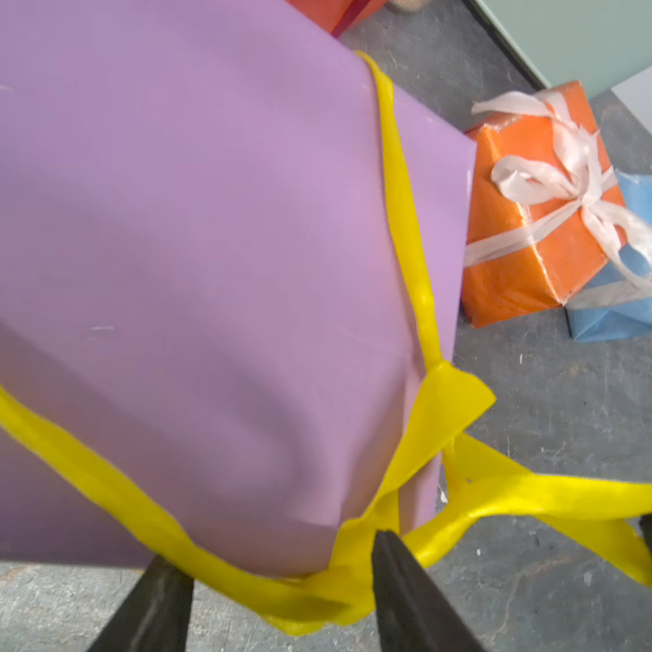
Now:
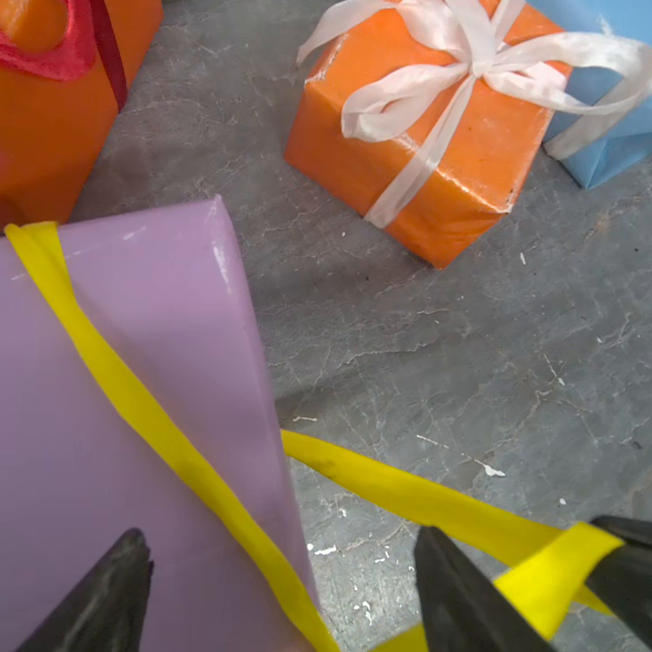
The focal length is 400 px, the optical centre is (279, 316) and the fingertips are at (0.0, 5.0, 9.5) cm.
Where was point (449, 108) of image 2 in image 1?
[558, 211]
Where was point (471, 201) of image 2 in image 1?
[543, 281]
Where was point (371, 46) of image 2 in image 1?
[531, 134]
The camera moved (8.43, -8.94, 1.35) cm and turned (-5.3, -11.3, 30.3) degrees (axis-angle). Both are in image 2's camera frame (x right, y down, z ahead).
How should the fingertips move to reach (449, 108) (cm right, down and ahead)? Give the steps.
In image 1: (558, 211)
Lens distortion: small
Corrected for the turn = (558, 211) rotated by (5.3, 11.3, -30.3) degrees = (581, -29)
Disparity in y = -29 - 108 = -137 px
Pixels from centre = -29 - 316 = -345 px
Depth = (focal length · move down - pixels from centre · move ahead) / disparity = (400 · (-8.94) - (-345) · 1.35) / (-137) = (-3576 - (-465.75)) / (-137) = -3110.25 / (-137) = 22.7 cm
Right of the camera ≈ 9.6 cm
Down from the camera ≈ -11.1 cm
From the fingertips = (right, down, depth) - fingertips = (9.6, -11.1, 22.7) - (0.0, 5.0, 9.5) = (9.6, -16.1, 13.2) cm
Between the fingers? no
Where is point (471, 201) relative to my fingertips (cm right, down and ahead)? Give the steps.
In image 1: (543, 281)
Lens distortion: small
Corrected for the turn = (543, 281) rotated by (5.3, 11.3, -30.3) degrees = (603, 58)
Disparity in y = 58 - 201 = -143 px
Pixels from centre = 58 - 316 = -258 px
Depth = (focal length · move down - pixels from centre · move ahead) / disparity = (400 · (-8.94) - (-258) · 1.35) / (-143) = (-3576 - (-348.3)) / (-143) = -3227.7 / (-143) = 22.6 cm
Right of the camera ≈ 10.8 cm
Down from the camera ≈ -6.1 cm
From the fingertips = (right, down, depth) - fingertips = (10.8, -6.1, 22.6) - (0.0, 5.0, 9.5) = (10.8, -11.1, 13.1) cm
Between the fingers? no
